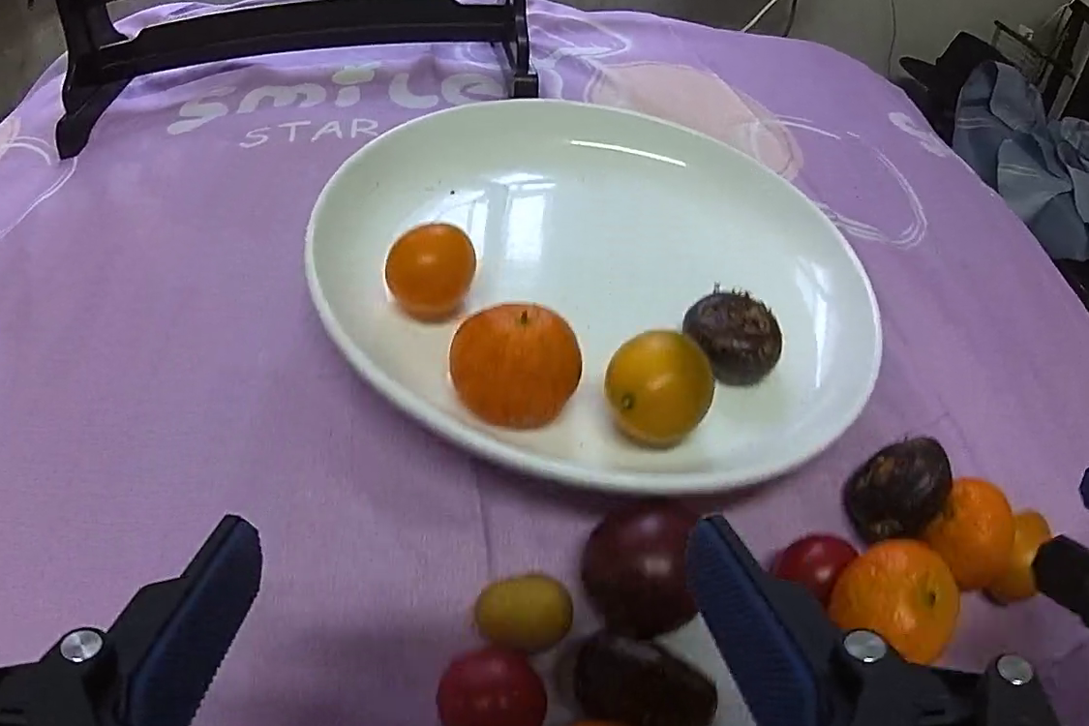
> In a copy of this image mirrored top-to-bottom, is the orange tomato seen at (430, 268) to the left or right of the dark wrinkled fruit seen at (897, 491)?
left
> Which half of the photo could you skip when looking for the dark wrinkled fruit seen at (897, 491), left or right?
left
> Would a line sliding down from the top of the photo reach the orange tomato seen at (430, 268) before the dark wrinkled fruit seen at (897, 491)?
yes
